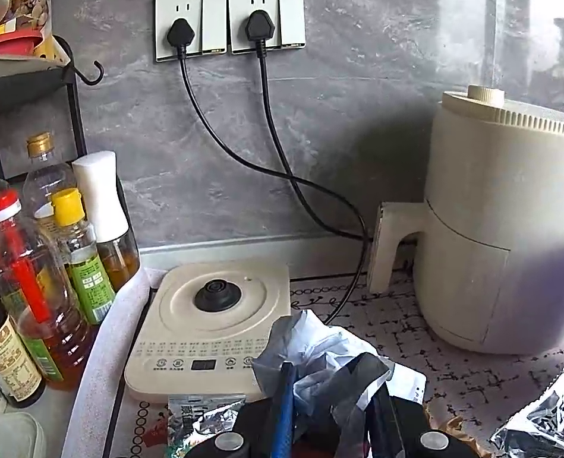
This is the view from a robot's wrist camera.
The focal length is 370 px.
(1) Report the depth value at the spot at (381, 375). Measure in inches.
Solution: about 3.8 in
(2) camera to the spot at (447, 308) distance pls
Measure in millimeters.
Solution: about 339 mm
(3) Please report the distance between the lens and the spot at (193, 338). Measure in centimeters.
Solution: about 36.6 cm
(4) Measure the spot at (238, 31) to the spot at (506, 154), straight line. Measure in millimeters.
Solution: about 316 mm
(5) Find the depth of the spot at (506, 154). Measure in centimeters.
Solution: about 25.0 cm
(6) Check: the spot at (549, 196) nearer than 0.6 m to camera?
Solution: yep
